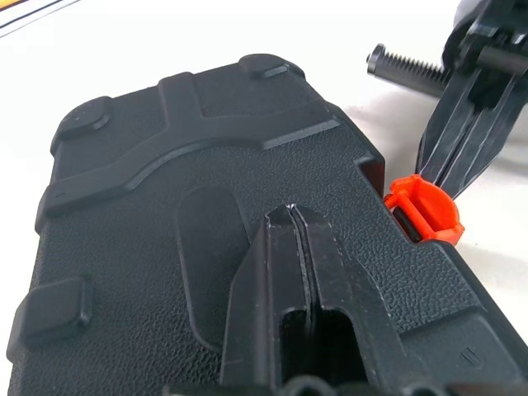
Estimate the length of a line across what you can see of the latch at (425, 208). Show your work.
Physical size ≈ 2.8 cm
Edges: (393, 180), (459, 238)
Size in the image = √((459 - 393)² + (238 - 180)²) = 88 px
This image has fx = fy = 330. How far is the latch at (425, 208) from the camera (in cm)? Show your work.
Depth = focal length × physical size / size in the image = 330 × 2.8 / 88 = 10.5 cm
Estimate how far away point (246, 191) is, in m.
0.112
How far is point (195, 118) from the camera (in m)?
0.141
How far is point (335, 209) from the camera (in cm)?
10.3
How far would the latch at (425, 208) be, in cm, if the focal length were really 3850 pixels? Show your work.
Depth = focal length × physical size / size in the image = 3850 × 2.8 / 88 = 122.5 cm
